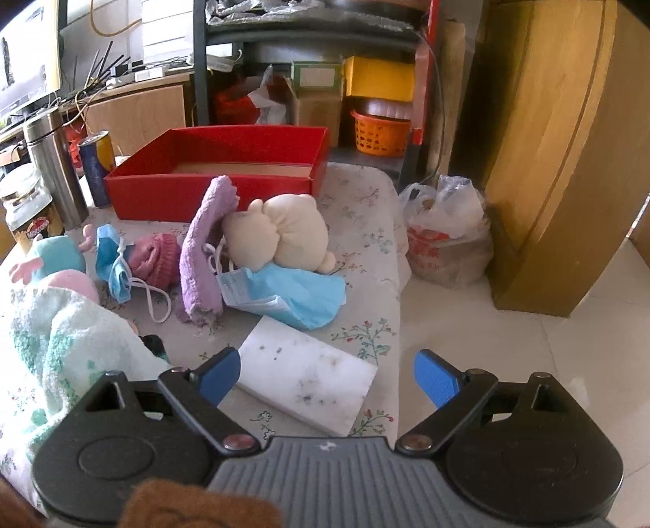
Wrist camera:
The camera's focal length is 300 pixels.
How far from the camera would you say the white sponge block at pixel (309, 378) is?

I'd estimate 19.8 cm.

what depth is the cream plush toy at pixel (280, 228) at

That's 26.3 cm.

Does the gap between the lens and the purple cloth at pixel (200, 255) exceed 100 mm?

Yes.

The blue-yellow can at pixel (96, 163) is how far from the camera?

30.7 cm.

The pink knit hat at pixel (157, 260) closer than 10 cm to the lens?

No.

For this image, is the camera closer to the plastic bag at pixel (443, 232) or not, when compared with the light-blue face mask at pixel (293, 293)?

No.

